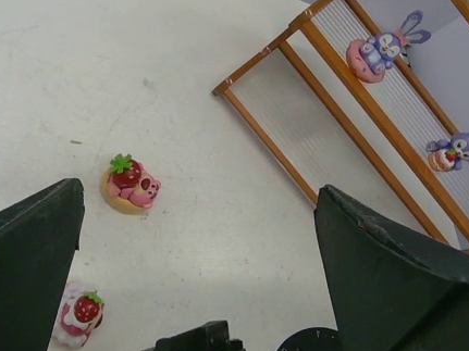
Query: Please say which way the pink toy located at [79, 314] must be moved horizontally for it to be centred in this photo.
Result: right
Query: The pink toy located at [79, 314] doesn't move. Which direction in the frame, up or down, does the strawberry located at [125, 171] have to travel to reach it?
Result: down
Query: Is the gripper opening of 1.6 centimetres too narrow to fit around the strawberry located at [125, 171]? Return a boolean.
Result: true
